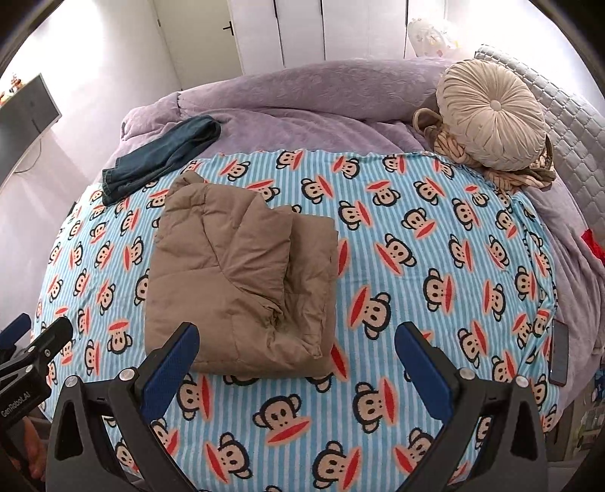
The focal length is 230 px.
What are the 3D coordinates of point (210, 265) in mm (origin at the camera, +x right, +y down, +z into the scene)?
(-114, 9, 294)

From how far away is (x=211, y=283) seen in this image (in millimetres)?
280

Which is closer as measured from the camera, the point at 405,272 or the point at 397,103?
the point at 405,272

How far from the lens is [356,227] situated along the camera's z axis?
1.477 ft

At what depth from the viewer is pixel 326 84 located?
607 mm

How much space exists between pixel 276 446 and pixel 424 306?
1.077 feet

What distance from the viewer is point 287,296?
12.37 inches

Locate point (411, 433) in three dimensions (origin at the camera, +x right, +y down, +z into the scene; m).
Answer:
(0.174, 0.266, 0.246)

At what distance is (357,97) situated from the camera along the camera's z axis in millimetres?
604

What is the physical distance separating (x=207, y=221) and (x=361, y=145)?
1.632 feet

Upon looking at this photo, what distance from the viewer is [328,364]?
29.6 centimetres

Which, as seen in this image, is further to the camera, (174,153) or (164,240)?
(174,153)

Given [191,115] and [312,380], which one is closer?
[312,380]

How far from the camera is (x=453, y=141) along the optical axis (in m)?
0.500

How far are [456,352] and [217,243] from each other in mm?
422

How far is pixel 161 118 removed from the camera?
73.3cm

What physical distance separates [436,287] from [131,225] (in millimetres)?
708
